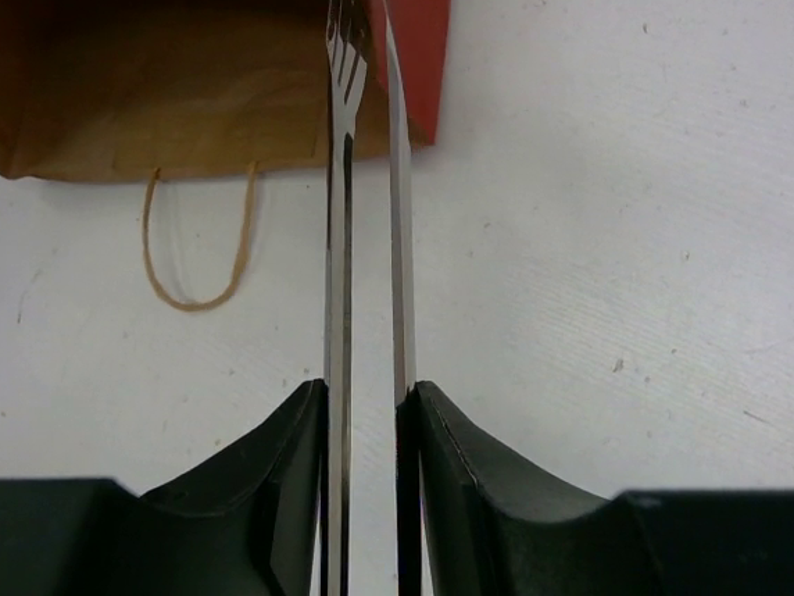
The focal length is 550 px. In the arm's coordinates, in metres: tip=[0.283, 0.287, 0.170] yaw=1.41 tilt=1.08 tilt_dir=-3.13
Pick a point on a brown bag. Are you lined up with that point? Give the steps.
Brown bag: pixel (79, 72)
Where the gripper would land if it went straight down: (458, 386)
Error right in the image ≈ -0.266 m
Error up in the image ≈ 0.226 m
Image right, in the arm's axes = (cos(yaw), sin(yaw)) = (cos(1.41), sin(1.41)) = (0.160, 0.987)
Image up, in the arm's axes = (-sin(yaw), cos(yaw)) = (-0.987, 0.160)
Move = error right × image right + error up × image up = -0.266 × (0.160, 0.987) + 0.226 × (-0.987, 0.160) = (-0.266, -0.226) m
New position = tip + move = (0.283, 0.287) + (-0.266, -0.226) = (0.017, 0.061) m
Distance to move = √((-0.266)² + (-0.226)²) = 0.349 m
Lined up (within 0.02 m)? 0.349 ≥ 0.02, so no
